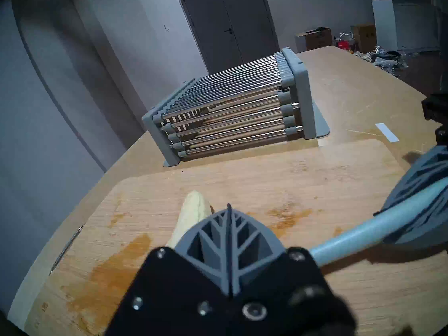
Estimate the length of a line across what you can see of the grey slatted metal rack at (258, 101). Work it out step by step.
True span ≈ 22.4 cm
Edges: (155, 141), (310, 90)
Span in the image = sqrt((310 - 155)^2 + (141 - 90)^2) = 163 px
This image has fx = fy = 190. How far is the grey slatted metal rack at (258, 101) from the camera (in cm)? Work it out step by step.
Depth = focal length * true span / span in the image = 190 * 22.4 / 163 = 26.1 cm
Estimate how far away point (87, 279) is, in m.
0.16
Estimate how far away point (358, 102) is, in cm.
28.6
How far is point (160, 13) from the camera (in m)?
2.78
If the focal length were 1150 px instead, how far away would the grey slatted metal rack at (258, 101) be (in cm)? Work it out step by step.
Depth = focal length * true span / span in the image = 1150 * 22.4 / 163 = 158.0 cm
